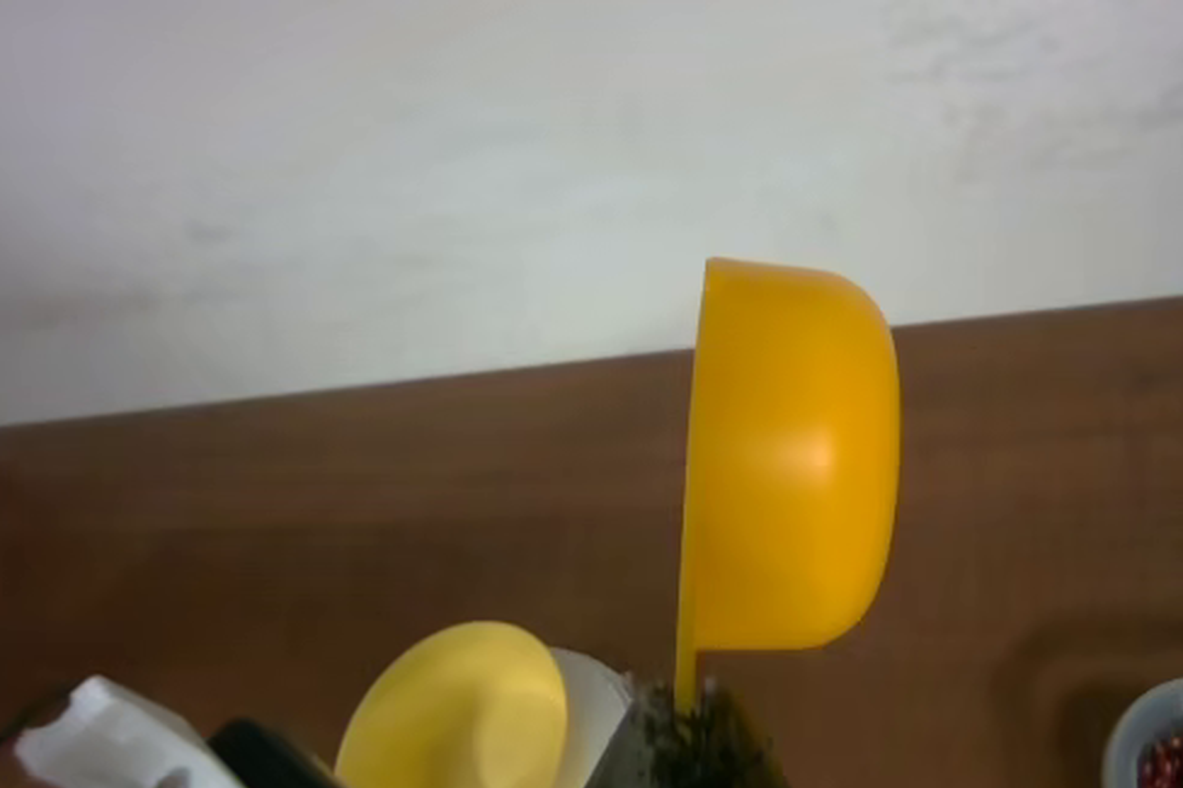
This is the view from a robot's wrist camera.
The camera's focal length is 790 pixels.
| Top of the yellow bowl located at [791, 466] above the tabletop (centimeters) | 33.7 |
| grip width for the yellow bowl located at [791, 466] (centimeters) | 2.8 |
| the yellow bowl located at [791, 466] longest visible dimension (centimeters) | 5.2 |
